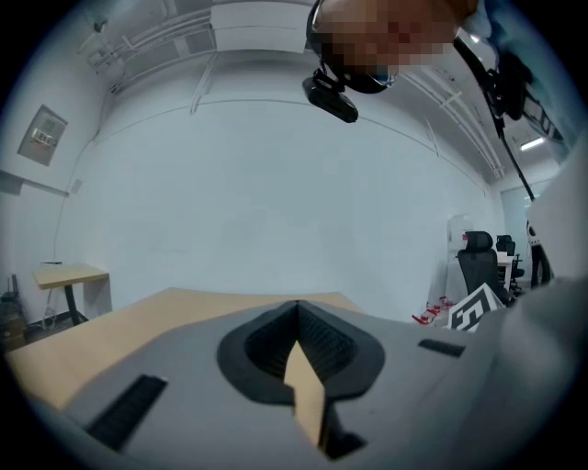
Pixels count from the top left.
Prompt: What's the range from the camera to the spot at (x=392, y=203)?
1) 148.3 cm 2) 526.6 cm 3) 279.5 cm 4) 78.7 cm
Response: 4) 78.7 cm

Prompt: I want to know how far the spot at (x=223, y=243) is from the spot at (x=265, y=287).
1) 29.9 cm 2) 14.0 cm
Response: 1) 29.9 cm

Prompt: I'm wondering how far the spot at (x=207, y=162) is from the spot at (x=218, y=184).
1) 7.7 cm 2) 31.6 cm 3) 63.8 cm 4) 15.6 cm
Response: 4) 15.6 cm

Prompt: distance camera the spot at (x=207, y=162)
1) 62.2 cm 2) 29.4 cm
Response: 1) 62.2 cm

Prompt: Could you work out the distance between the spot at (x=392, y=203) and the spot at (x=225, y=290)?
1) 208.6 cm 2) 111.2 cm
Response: 2) 111.2 cm

